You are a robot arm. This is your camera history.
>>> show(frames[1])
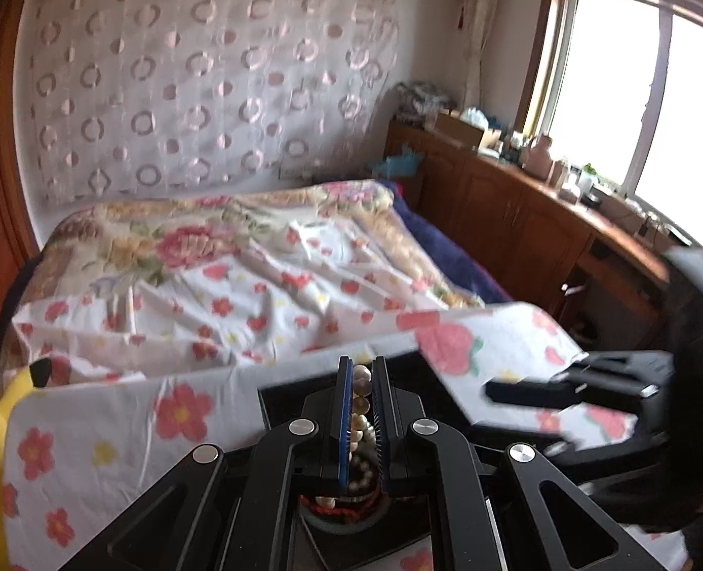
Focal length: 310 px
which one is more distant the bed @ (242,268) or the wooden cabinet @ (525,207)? The wooden cabinet.
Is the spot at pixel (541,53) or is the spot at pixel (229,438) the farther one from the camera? The spot at pixel (541,53).
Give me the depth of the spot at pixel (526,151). About 137.6 centimetres.
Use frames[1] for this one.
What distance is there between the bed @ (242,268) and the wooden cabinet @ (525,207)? About 121.1 centimetres.
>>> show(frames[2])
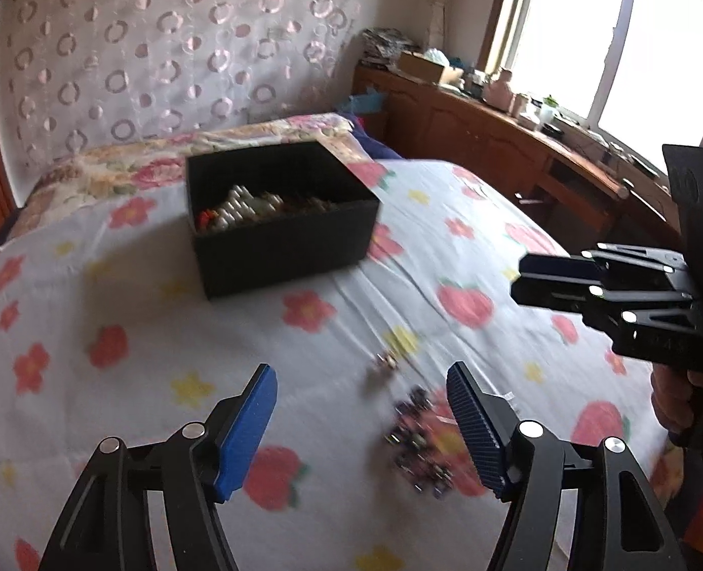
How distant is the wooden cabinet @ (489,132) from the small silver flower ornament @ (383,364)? About 143.0 centimetres.
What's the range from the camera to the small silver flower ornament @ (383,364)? About 18.7 centimetres.
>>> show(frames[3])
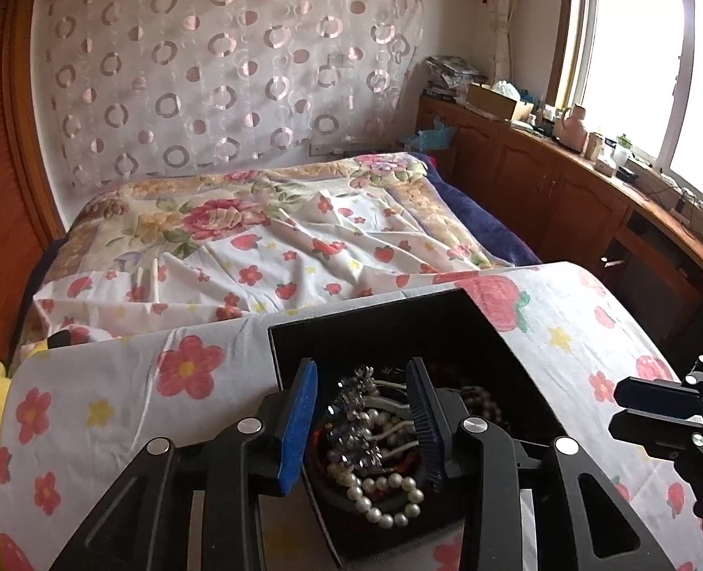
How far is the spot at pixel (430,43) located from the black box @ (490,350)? About 217.1 centimetres.
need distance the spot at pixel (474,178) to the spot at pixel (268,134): About 123.4 centimetres.
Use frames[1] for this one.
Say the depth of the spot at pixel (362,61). About 156.9 centimetres.
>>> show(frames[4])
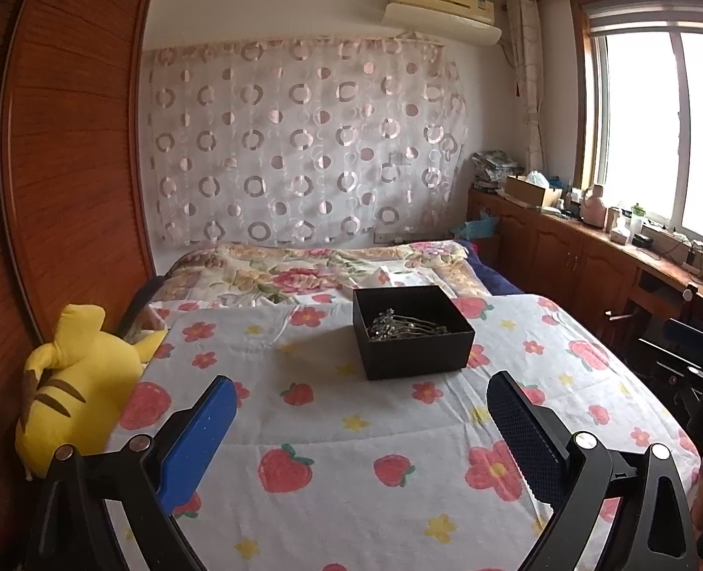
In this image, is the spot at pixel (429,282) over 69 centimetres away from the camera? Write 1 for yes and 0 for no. 1
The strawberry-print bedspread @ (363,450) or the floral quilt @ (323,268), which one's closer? The strawberry-print bedspread.
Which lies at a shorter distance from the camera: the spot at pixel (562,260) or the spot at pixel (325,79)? The spot at pixel (562,260).
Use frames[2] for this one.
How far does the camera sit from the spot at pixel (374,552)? About 10.8 centimetres.
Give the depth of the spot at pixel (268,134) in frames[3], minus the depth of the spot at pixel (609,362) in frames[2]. 145.2 centimetres.
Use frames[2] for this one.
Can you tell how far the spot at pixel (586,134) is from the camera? About 107.6 centimetres.
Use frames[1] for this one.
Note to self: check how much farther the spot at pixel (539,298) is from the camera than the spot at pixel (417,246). About 21.3 centimetres.
